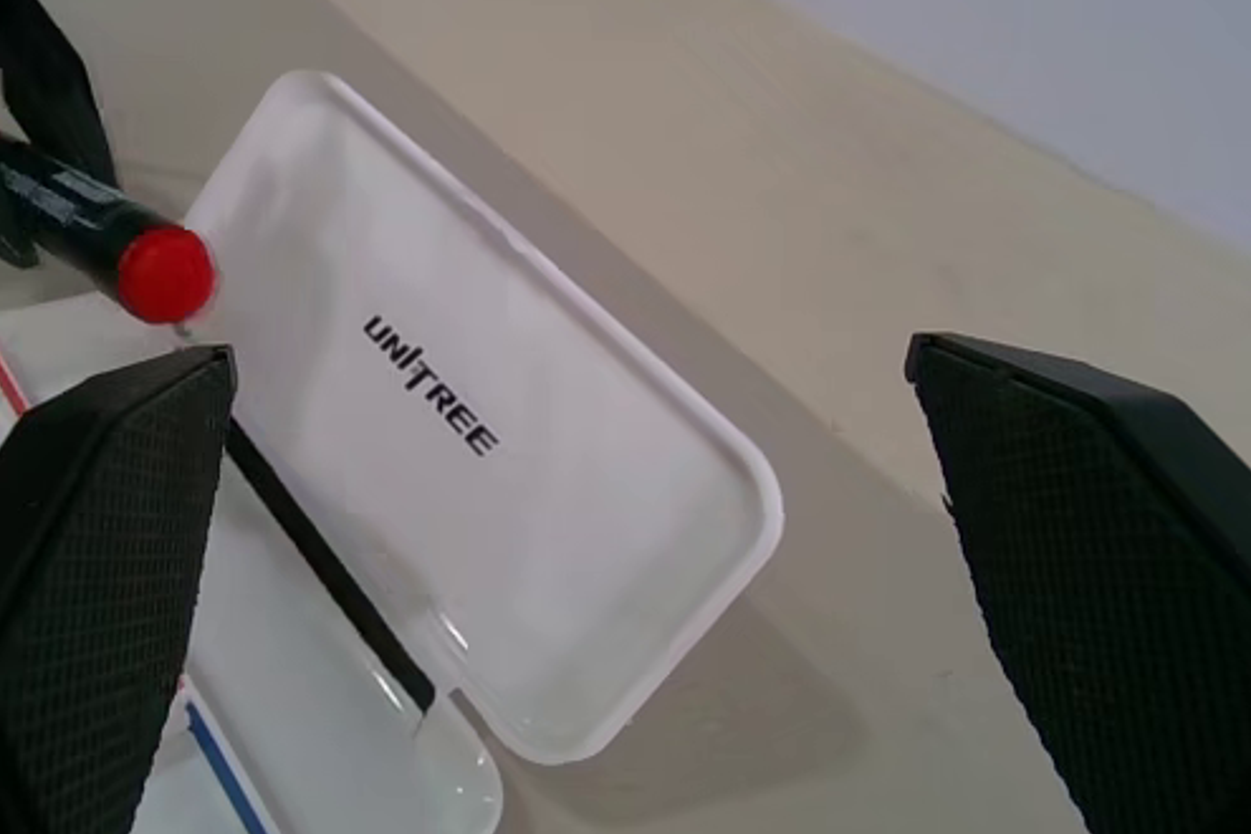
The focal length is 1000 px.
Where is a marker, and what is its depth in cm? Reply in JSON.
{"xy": [140, 259], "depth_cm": 22.5}
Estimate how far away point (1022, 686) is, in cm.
8.2
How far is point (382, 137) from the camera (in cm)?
29.3
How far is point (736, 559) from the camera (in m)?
0.217
